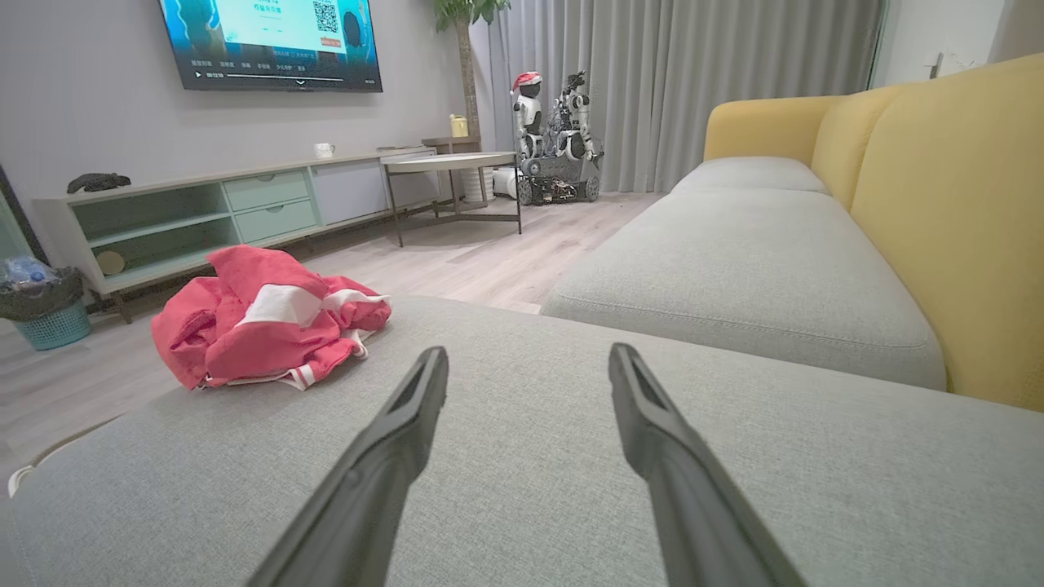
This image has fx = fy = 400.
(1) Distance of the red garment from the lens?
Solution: 36.4 cm.
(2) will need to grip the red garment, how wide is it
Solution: 12.9 cm.
